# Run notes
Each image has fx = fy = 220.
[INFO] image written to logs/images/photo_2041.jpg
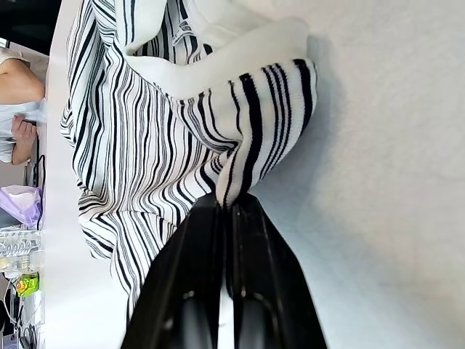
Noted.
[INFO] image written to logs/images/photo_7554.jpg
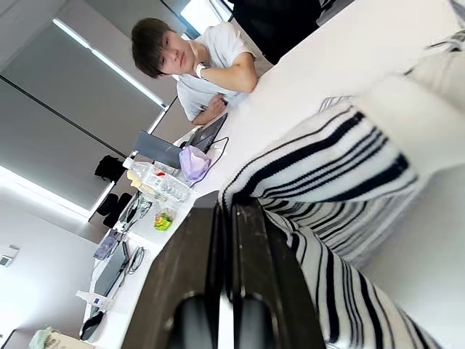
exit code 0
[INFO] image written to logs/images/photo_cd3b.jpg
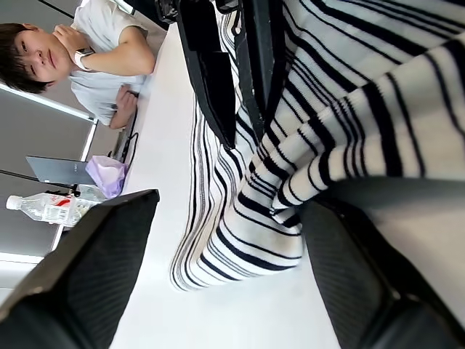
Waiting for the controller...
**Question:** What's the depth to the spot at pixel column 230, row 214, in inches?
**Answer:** 4.2 in.

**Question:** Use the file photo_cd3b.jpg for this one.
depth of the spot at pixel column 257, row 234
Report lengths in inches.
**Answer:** 3.9 in.

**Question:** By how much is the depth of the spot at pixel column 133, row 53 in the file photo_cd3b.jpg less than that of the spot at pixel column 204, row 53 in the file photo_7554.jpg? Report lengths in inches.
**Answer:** 8.5 in.

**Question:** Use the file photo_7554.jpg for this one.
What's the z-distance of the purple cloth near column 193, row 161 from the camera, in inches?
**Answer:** 29.3 in.

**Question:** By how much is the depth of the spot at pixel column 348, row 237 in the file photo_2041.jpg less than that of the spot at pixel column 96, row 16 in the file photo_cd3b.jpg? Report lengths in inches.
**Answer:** 26.2 in.

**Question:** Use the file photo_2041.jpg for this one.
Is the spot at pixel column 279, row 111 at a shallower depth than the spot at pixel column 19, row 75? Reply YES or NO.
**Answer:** YES.

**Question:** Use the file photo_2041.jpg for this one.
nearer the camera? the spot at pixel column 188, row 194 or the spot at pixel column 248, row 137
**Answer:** The spot at pixel column 248, row 137.

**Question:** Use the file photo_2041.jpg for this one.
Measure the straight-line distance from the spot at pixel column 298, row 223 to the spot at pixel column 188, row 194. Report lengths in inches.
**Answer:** 2.3 in.

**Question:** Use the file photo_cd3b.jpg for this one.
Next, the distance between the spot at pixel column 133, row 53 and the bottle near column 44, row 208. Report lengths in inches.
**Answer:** 21.2 in.

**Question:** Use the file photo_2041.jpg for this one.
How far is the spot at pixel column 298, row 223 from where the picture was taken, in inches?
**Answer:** 3.5 in.

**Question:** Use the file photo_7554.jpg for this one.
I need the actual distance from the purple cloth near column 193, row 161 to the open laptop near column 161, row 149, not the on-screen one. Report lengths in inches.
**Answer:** 9.2 in.

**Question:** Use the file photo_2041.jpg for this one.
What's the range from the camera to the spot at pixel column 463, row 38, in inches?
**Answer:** 2.5 in.

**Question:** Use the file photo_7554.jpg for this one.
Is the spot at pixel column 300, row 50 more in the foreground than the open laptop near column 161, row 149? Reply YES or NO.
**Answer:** YES.

